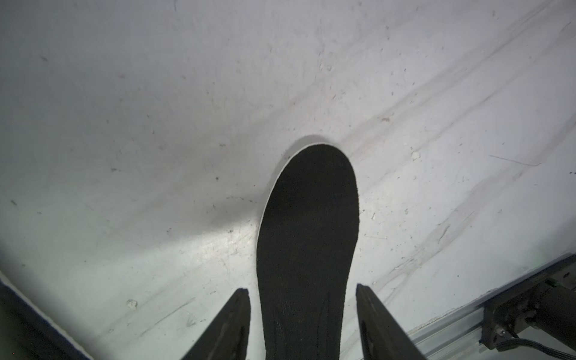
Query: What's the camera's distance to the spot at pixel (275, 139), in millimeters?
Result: 135 millimeters
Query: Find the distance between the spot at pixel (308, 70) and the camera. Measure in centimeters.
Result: 13.1 centimeters
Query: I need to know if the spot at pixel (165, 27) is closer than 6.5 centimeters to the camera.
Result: no
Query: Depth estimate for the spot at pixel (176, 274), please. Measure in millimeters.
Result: 134 millimeters
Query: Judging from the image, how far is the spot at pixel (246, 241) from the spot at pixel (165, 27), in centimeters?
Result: 12.7 centimeters
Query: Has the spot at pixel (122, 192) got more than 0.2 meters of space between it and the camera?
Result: no
